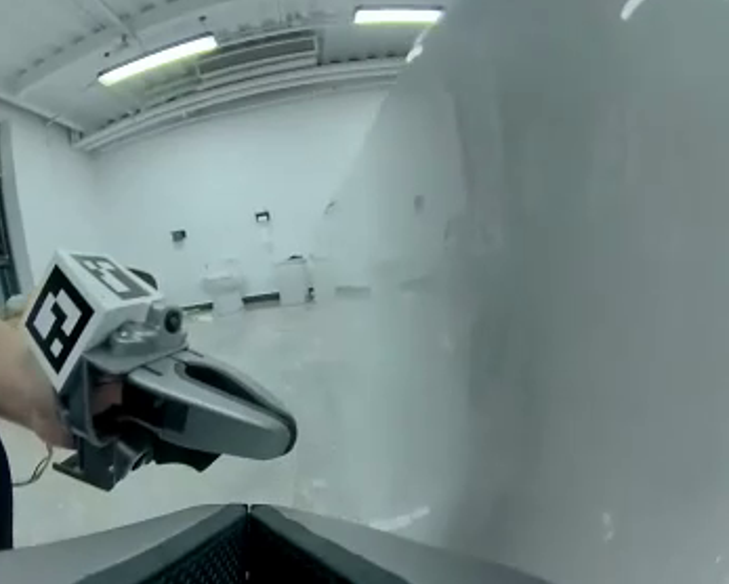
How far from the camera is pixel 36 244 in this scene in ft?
6.99

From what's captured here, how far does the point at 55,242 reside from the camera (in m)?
2.41

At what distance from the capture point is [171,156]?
139.51 inches

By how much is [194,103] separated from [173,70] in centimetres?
46.2

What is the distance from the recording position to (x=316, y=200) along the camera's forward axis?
395.4cm

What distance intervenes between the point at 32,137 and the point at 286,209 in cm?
315.9

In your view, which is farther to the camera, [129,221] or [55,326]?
[129,221]

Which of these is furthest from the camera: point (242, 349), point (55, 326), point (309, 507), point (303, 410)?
point (242, 349)

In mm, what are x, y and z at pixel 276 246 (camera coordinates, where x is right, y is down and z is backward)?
(-1076, -592, -3930)

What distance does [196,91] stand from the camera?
318.1 cm

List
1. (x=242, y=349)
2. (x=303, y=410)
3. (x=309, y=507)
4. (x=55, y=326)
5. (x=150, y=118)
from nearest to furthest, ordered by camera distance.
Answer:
(x=55, y=326)
(x=309, y=507)
(x=303, y=410)
(x=242, y=349)
(x=150, y=118)

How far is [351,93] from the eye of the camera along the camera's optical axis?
387.5 cm

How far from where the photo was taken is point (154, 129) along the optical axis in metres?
3.39

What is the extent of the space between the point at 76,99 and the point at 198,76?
1.51 meters

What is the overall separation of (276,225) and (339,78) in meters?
1.92

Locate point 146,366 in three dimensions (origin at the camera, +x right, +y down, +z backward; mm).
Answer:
(-119, 39, -143)

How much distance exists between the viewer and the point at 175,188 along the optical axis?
11.794ft

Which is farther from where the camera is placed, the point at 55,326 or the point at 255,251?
the point at 255,251

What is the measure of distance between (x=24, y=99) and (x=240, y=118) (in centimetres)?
251.8

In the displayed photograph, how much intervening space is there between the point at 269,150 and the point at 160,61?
165.7 cm

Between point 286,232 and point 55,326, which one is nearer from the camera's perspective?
point 55,326

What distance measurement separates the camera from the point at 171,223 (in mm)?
3632

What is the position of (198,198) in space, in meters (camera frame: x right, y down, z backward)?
(-2.024, -1.284, -3.676)
